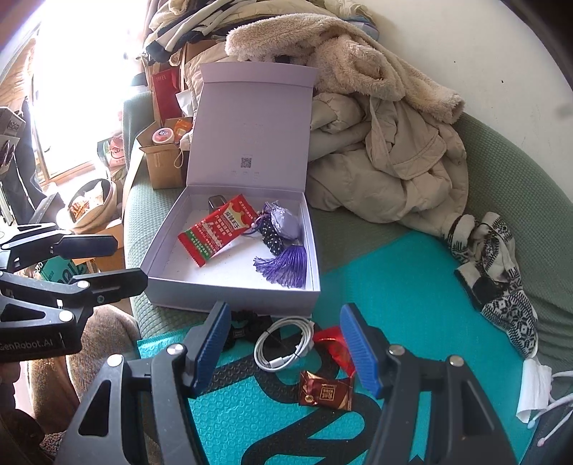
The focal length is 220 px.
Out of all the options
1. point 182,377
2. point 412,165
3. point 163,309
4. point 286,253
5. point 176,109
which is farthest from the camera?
point 176,109

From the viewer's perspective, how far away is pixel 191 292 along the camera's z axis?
0.23 meters

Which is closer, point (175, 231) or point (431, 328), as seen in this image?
point (431, 328)

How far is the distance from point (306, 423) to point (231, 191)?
0.38 metres

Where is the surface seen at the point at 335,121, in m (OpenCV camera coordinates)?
(0.099, -0.247, 0.375)

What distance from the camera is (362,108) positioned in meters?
0.41

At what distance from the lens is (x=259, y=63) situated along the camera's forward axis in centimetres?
30.0

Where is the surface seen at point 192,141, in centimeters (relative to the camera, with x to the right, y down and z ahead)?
(-17.5, -20.1, 35.9)

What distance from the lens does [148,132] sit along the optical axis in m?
0.40

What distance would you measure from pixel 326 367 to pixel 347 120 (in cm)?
42.9

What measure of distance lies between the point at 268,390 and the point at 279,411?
28mm

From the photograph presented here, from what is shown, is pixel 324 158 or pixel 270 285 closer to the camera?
pixel 270 285

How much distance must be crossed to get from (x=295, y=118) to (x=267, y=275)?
292 mm

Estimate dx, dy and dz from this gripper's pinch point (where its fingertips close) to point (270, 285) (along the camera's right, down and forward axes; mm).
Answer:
(-21, 18, 178)

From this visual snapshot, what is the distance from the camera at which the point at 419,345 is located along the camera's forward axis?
255mm

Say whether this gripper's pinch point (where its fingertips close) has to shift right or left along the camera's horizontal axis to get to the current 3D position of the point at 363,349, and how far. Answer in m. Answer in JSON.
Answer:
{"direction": "right", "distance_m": 0.032}

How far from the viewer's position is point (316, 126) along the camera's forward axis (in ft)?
1.24

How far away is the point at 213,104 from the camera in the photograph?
0.35 m

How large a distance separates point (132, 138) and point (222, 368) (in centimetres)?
106.4

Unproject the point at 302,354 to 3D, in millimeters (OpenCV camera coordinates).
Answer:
(21, 124, 232)

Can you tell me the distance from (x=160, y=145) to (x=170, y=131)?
8.1 centimetres

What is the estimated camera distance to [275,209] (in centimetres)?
36.0

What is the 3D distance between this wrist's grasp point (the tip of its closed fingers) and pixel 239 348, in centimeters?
14.7

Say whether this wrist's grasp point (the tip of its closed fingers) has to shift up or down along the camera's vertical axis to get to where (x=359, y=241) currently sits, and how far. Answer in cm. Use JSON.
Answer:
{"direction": "up", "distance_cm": 4.7}

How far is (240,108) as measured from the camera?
355 millimetres

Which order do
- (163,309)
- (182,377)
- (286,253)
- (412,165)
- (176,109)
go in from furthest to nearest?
(176,109) > (412,165) > (286,253) > (163,309) > (182,377)

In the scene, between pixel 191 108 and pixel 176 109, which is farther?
pixel 176 109
